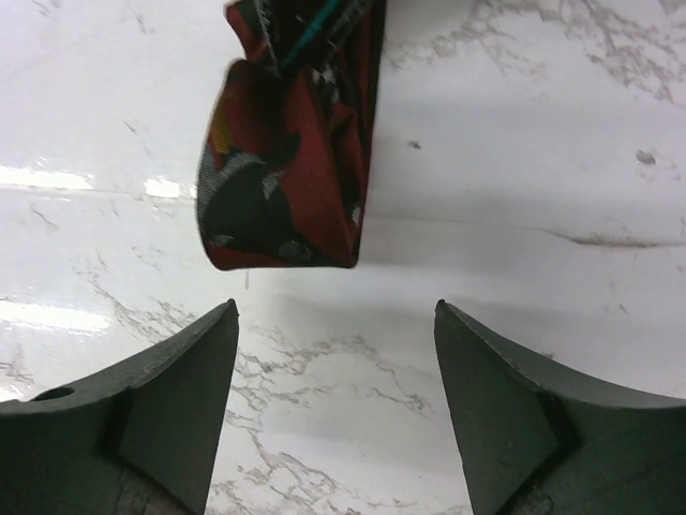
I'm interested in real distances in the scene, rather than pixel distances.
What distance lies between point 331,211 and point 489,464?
73 mm

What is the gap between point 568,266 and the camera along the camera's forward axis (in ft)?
0.525

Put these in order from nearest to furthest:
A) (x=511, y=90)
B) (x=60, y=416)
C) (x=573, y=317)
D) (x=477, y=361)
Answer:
(x=60, y=416) → (x=477, y=361) → (x=511, y=90) → (x=573, y=317)

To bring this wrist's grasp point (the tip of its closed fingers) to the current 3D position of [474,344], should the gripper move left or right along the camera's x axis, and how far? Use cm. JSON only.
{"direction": "right", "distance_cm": 3.6}

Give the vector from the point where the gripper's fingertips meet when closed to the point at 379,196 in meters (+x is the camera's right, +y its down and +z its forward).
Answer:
(0.017, -0.044, 0.012)

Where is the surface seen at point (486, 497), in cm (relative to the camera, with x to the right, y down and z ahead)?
(3.5, 5.7, 10.0)

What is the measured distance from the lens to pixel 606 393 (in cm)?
7.5

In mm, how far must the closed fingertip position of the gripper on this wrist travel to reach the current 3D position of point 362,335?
36

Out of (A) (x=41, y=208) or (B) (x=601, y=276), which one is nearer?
(B) (x=601, y=276)

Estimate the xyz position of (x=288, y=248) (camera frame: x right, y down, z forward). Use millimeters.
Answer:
(-14, -3, 116)

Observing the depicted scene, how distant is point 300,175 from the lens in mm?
111

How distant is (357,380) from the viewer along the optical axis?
7.44 inches

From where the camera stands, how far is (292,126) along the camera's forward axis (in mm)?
115

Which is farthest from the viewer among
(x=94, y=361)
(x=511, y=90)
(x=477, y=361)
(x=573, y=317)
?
(x=94, y=361)

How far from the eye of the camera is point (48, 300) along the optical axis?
19.8 cm

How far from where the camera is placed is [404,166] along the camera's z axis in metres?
0.156

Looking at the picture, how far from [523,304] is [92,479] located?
153mm

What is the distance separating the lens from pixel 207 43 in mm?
151

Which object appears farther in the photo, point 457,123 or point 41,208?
point 41,208

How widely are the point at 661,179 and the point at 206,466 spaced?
0.175 m

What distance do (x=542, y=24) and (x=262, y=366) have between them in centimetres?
17.2

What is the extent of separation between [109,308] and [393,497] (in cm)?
16.6

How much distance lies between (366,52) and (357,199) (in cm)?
4.9

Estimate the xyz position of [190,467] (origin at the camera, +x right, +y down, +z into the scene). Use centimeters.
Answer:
(-3.7, 5.1, 10.3)

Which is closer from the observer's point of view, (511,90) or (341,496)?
(511,90)

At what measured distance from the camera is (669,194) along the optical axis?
0.147m

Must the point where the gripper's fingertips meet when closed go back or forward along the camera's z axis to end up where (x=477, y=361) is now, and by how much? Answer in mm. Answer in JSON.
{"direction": "back", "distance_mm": 43}
